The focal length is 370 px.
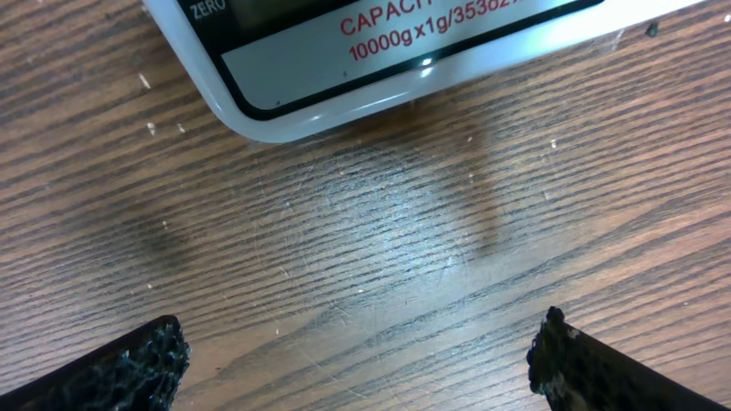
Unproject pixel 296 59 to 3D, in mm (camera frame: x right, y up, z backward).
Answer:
(-13, 26, -66)

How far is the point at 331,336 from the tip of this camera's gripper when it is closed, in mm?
35

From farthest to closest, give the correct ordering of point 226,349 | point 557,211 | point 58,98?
point 226,349 → point 557,211 → point 58,98

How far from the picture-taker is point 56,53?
0.077m

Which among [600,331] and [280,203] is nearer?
[280,203]

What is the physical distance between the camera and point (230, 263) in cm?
10.8

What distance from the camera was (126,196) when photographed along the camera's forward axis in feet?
0.314

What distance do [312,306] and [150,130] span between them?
0.068 m

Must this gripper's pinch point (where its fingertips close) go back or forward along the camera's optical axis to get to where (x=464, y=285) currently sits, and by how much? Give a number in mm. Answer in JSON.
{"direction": "forward", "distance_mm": 23}

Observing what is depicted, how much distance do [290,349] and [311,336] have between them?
0.40 inches

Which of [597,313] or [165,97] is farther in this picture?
[597,313]

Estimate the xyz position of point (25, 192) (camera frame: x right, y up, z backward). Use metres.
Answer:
(-0.087, 0.004, -0.093)

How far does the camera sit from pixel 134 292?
11.2 cm

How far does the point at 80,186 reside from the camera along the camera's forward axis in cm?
9.3

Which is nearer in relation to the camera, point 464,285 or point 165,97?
point 165,97

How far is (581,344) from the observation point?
0.081 metres

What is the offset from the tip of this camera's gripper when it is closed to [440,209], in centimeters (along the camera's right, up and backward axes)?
(2.1, 3.3, -0.8)

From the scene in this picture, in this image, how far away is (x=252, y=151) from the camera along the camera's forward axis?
0.299 ft

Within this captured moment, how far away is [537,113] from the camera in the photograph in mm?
90

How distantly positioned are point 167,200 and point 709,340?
194mm

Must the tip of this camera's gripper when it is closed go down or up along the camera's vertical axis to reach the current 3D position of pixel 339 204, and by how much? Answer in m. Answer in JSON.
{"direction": "up", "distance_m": 0.034}

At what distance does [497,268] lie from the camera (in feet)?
0.378

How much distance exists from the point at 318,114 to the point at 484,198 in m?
0.053

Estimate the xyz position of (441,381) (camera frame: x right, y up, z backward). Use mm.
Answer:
(29, -68, -143)

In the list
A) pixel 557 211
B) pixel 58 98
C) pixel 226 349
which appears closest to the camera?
pixel 58 98

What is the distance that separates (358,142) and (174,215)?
5.3cm

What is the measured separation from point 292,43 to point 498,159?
0.059 m
